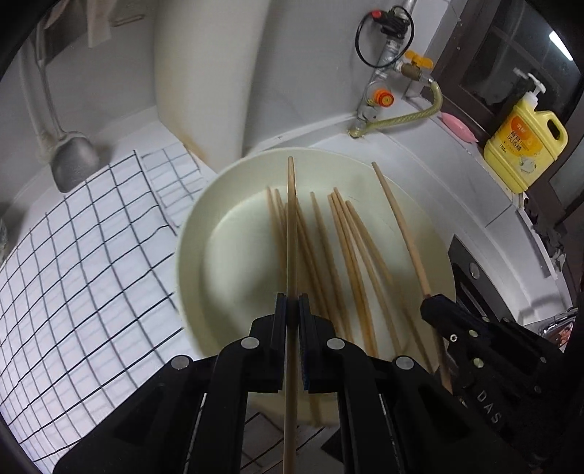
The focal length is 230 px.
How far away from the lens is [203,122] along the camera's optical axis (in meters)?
0.259

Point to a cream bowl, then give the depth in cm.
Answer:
(204, 219), 21.0 cm

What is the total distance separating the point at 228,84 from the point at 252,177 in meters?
0.115

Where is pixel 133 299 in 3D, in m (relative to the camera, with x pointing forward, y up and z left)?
(0.200, -0.063, 0.178)

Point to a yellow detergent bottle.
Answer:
[526, 142]

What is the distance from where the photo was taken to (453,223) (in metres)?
0.394

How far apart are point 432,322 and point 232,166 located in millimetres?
226

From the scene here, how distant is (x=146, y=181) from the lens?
0.271 metres

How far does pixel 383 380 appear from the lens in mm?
64

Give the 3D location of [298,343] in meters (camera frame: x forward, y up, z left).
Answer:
(0.115, -0.055, -0.003)

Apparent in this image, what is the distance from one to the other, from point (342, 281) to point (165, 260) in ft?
0.670

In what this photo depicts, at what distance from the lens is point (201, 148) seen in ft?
0.980

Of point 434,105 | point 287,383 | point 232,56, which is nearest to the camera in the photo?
point 287,383

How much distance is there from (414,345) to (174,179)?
1.269 feet

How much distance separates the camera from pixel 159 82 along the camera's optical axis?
0.273 meters

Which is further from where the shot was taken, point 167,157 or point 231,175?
point 167,157

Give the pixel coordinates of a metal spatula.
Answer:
(73,164)

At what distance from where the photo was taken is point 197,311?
17.6cm

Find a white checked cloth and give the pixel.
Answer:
[73,255]

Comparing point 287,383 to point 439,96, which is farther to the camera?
point 439,96

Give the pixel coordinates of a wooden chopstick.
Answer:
(291, 233)

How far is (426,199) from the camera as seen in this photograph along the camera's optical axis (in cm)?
40.5
